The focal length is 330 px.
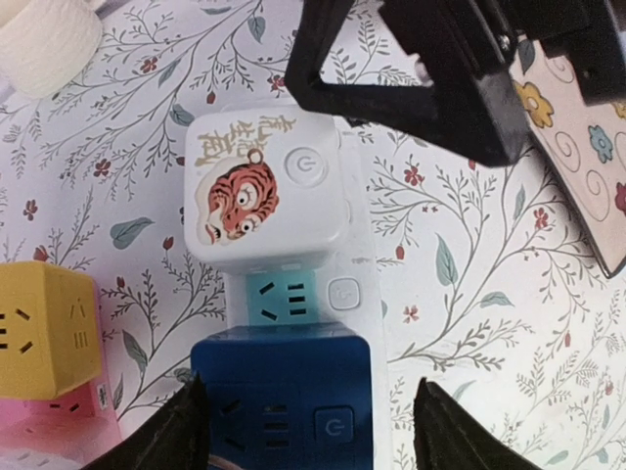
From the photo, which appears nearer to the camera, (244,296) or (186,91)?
(244,296)

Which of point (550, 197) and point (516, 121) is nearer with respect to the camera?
point (516, 121)

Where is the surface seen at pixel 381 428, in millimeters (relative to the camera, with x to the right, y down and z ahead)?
(37, 101, 148)

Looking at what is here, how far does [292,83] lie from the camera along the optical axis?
4.22 inches

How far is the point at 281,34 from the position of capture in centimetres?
22.8

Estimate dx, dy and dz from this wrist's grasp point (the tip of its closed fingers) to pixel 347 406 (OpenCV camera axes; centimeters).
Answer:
(1.2, 0.4, 0.2)

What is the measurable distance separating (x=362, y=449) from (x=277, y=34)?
0.265 m

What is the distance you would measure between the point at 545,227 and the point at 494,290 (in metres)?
0.067

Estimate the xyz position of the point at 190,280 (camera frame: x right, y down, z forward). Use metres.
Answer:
(-0.072, 0.030, 0.190)

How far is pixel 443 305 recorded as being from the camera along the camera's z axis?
7.54 inches

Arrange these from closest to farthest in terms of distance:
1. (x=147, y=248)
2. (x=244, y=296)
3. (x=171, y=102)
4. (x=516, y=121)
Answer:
(x=516, y=121) < (x=244, y=296) < (x=147, y=248) < (x=171, y=102)

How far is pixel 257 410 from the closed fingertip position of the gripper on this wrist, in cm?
1.8

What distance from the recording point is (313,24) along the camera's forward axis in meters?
0.078

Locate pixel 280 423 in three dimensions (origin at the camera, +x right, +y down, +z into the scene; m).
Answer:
(-0.010, 0.061, 0.094)

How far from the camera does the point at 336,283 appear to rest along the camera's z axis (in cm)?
16.3

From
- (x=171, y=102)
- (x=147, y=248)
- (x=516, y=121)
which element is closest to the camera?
(x=516, y=121)

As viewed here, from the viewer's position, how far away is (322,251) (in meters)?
0.109

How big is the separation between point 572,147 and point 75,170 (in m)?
0.388

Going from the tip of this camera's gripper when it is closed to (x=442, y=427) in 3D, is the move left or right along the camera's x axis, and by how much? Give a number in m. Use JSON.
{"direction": "right", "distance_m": 0.036}

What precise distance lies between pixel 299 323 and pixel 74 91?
0.847 ft

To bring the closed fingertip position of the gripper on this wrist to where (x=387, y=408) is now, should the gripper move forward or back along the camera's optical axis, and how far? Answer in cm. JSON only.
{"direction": "forward", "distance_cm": 5.7}

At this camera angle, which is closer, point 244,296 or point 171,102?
point 244,296

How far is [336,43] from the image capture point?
0.746 ft

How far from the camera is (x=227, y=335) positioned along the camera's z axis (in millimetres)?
116

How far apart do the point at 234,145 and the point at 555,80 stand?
11.34 inches

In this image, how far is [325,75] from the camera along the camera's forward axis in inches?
8.68
